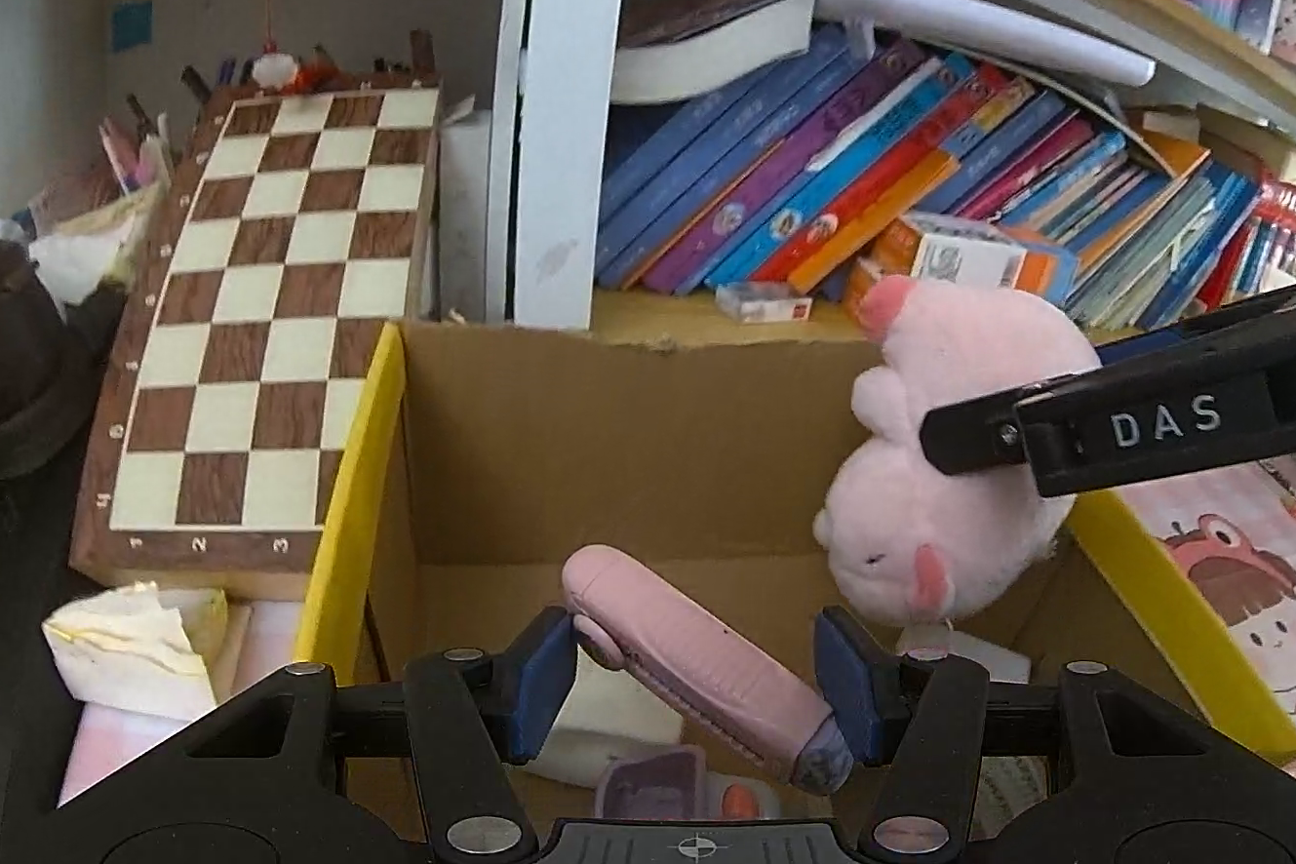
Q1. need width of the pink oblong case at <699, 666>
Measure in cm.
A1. About 2 cm

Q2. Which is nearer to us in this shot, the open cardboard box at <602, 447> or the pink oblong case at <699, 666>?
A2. The pink oblong case

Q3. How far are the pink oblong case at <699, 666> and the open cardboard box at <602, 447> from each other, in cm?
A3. About 16 cm

